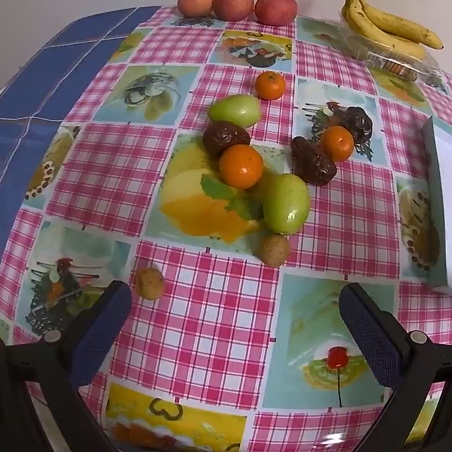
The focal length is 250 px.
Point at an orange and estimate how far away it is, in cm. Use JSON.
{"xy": [241, 164], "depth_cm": 20.3}
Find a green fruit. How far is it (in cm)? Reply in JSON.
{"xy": [286, 206], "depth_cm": 18.6}
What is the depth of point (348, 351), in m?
0.167
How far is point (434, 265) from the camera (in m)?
0.186
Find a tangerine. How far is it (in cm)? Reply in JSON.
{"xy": [270, 83], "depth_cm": 25.1}
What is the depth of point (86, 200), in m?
0.218
